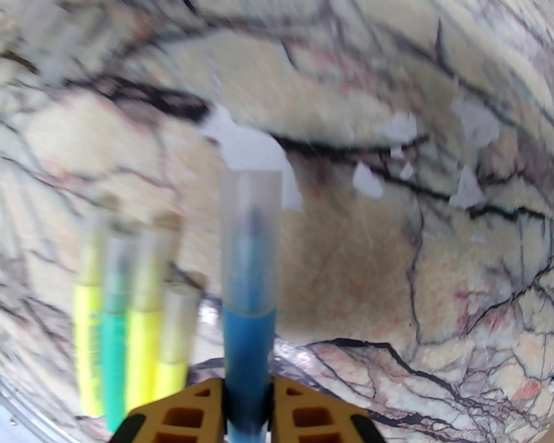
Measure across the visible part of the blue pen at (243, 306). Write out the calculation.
Real size ≈ 1.4 cm
Edge pixels: (223, 306), (275, 306)
Apparent size = 275 - 223 = 52 px
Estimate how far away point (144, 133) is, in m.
0.118
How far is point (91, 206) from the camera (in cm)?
12.4
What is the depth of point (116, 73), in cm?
11.6
